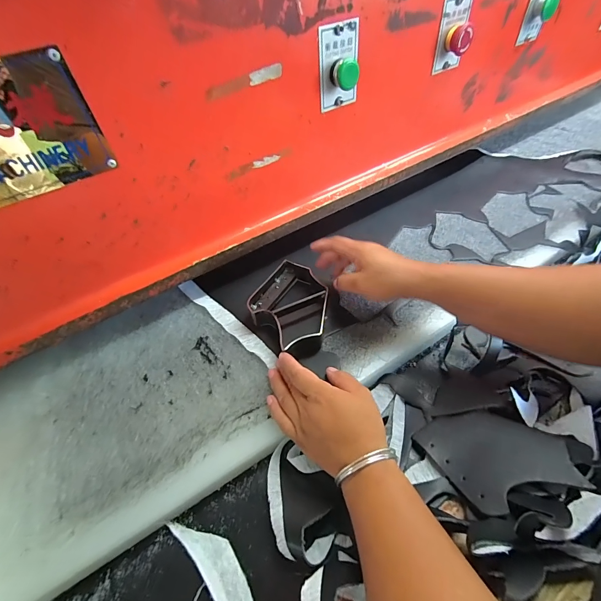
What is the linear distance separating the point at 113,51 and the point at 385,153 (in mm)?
553

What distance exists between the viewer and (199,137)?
14.63 inches

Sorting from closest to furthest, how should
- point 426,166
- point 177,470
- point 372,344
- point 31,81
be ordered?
point 31,81 < point 177,470 < point 372,344 < point 426,166

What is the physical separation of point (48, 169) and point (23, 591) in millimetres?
378

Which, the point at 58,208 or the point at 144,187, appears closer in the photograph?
the point at 58,208

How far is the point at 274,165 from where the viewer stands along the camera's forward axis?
451mm

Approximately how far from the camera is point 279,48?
36.1cm

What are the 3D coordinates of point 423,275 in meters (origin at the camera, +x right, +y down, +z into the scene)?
(0.138, -0.028, 0.359)

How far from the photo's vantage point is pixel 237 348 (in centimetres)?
42.9

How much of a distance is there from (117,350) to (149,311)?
0.08 meters

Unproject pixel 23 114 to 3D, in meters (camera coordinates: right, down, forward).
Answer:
(-0.238, -0.160, 0.277)

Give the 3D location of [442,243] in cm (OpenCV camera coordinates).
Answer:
(23.5, -9.5, 53.3)

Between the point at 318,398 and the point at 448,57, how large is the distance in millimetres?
550

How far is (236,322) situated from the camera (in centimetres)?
45.3

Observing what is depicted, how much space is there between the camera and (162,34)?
29.6 cm

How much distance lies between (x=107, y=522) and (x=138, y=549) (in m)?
0.05

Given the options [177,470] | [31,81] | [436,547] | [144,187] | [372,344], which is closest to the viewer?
[436,547]

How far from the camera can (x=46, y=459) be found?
0.35 meters

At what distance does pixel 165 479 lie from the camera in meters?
0.33

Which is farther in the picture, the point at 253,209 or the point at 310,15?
the point at 253,209

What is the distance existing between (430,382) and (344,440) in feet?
0.55

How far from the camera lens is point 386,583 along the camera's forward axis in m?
0.22
